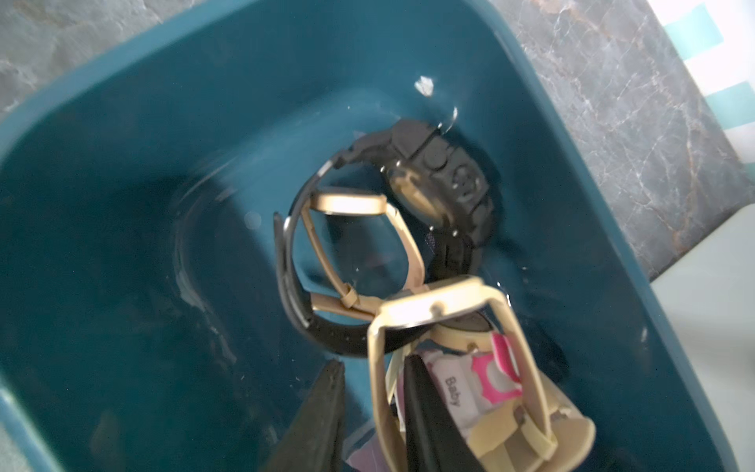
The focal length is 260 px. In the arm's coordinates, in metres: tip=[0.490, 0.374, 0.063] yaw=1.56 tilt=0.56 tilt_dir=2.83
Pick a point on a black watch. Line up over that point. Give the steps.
Black watch: at (445, 179)
Spot straight below the gripper: (373, 381)
Error right in the picture ≈ 0.023 m
Error up in the picture ≈ 0.067 m
Picture right, in the arm's axes = (cos(yaw), sin(yaw)) = (cos(1.56), sin(1.56)) = (0.011, 1.000)
Picture up, in the arm's axes = (-sin(yaw), cos(yaw)) = (-1.000, 0.011)
Move = error right * picture right + error up * picture up = 0.023 * (0.011, 1.000) + 0.067 * (-1.000, 0.011) = (-0.067, 0.024) m
New position = tip + move = (0.490, 0.374) + (-0.067, 0.024) = (0.423, 0.398) m
Distance to move = sqrt((-0.067)^2 + 0.024^2) = 0.071 m
Lined up to begin with (within 0.02 m)? 0.071 >= 0.02, so no
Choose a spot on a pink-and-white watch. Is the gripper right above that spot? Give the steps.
Pink-and-white watch: at (470, 380)
Spot straight below the gripper: (373, 381)
Error right in the picture ≈ 0.031 m
Error up in the picture ≈ 0.003 m
Picture right, in the arm's axes = (cos(yaw), sin(yaw)) = (cos(1.56), sin(1.56)) = (0.011, 1.000)
Picture up, in the arm's axes = (-sin(yaw), cos(yaw)) = (-1.000, 0.011)
Move = error right * picture right + error up * picture up = 0.031 * (0.011, 1.000) + 0.003 * (-1.000, 0.011) = (-0.003, 0.031) m
New position = tip + move = (0.490, 0.374) + (-0.003, 0.031) = (0.487, 0.405) m
Distance to move = sqrt((-0.003)^2 + 0.031^2) = 0.031 m
Lined up (within 0.02 m)? 0.031 >= 0.02, so no
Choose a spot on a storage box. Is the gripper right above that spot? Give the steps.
Storage box: at (164, 122)
Spot straight below the gripper: (373, 381)
Error right in the picture ≈ -0.073 m
Error up in the picture ≈ 0.084 m
Picture right, in the arm's axes = (cos(yaw), sin(yaw)) = (cos(1.56), sin(1.56)) = (0.011, 1.000)
Picture up, in the arm's axes = (-sin(yaw), cos(yaw)) = (-1.000, 0.011)
Move = error right * picture right + error up * picture up = -0.073 * (0.011, 1.000) + 0.084 * (-1.000, 0.011) = (-0.085, -0.072) m
New position = tip + move = (0.490, 0.374) + (-0.085, -0.072) = (0.405, 0.302) m
Distance to move = sqrt((-0.085)^2 + (-0.072)^2) = 0.111 m
Lined up (within 0.02 m)? 0.111 >= 0.02, so no
